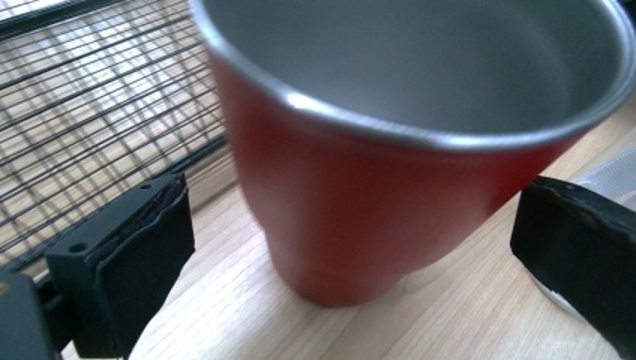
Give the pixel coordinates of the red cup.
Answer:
[390,203]

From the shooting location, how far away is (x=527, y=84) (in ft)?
0.320

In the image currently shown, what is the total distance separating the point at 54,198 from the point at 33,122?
0.066m

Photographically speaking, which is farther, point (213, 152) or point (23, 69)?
point (23, 69)

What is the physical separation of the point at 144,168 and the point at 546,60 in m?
0.199

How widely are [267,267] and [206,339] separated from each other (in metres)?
0.042

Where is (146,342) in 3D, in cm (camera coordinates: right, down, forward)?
(-7.7, 7.2, 14.4)

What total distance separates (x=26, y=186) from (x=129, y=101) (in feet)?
0.257

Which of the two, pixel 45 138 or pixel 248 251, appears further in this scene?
pixel 45 138

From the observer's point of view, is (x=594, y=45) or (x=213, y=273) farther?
(x=213, y=273)

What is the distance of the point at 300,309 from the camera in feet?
0.512

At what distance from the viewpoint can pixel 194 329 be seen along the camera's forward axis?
5.84 inches

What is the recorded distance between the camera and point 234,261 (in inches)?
6.56

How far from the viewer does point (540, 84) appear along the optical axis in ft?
0.307

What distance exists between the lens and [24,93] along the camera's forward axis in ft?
0.719

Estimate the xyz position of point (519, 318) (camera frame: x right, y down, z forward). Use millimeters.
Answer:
(99, 68, 159)

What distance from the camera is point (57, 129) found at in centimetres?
20.5

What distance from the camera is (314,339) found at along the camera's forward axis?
14.9 centimetres
